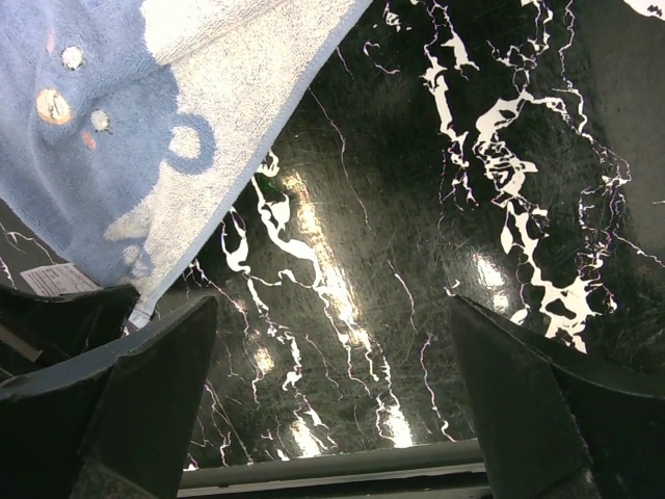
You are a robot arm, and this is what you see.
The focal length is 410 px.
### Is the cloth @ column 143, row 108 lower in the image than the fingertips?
No

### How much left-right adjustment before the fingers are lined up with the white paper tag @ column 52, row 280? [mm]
Left 226 millimetres

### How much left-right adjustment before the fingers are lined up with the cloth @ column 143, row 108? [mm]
Left 121 millimetres

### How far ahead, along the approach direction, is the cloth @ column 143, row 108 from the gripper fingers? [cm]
15.6 centimetres

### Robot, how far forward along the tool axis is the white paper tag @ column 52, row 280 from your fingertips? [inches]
4.4 inches

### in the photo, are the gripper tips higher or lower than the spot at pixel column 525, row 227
Lower

